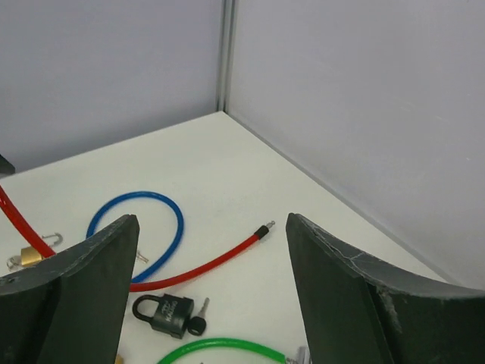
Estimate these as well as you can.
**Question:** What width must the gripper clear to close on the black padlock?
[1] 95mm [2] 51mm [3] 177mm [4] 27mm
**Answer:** 2

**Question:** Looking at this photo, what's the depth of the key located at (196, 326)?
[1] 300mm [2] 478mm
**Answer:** 2

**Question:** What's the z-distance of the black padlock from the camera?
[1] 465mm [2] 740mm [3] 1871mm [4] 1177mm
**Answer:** 1

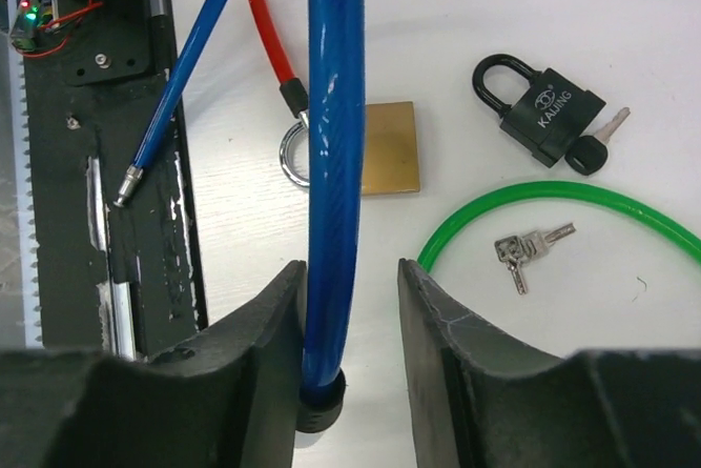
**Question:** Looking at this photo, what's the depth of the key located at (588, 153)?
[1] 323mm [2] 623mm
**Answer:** 1

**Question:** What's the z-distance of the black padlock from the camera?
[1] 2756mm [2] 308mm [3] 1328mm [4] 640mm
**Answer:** 2

